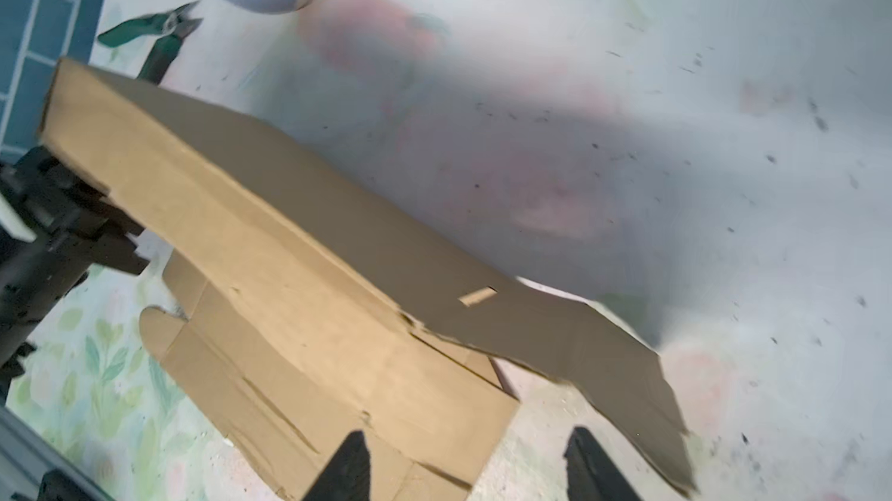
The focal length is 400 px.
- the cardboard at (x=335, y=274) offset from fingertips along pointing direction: 7cm.
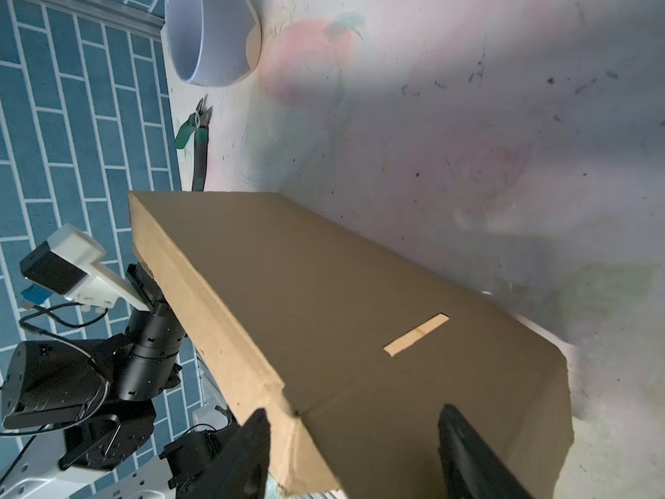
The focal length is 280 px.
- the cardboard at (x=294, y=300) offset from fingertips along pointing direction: 7cm.
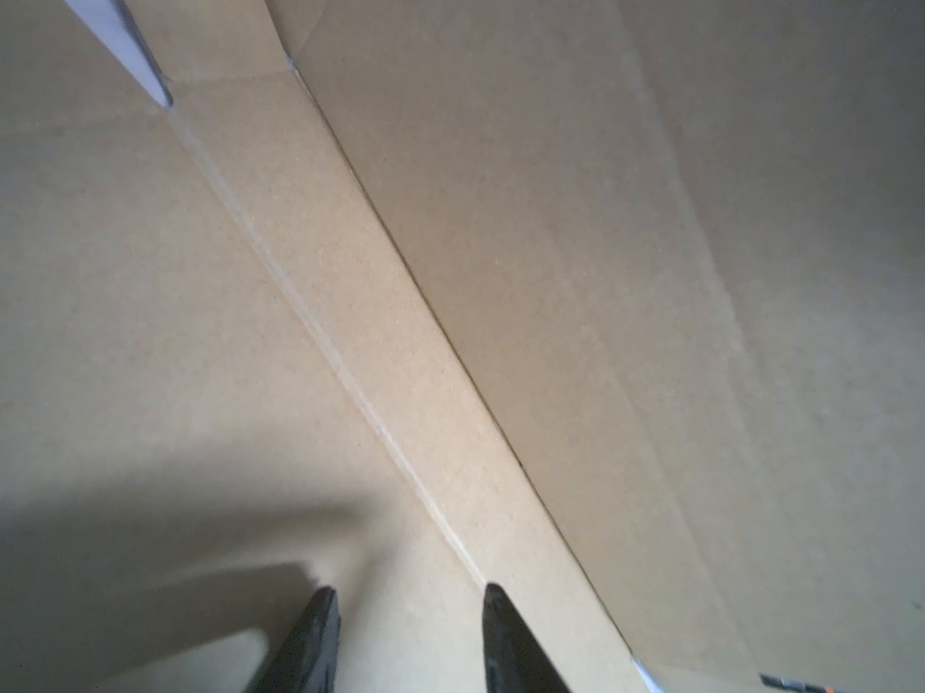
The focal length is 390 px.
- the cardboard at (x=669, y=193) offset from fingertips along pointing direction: 3cm.
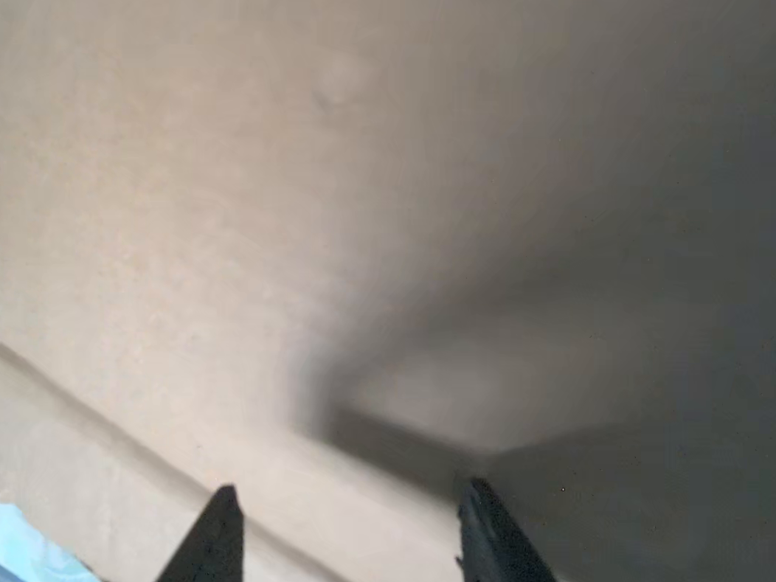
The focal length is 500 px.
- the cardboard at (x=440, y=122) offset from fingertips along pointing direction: 2cm.
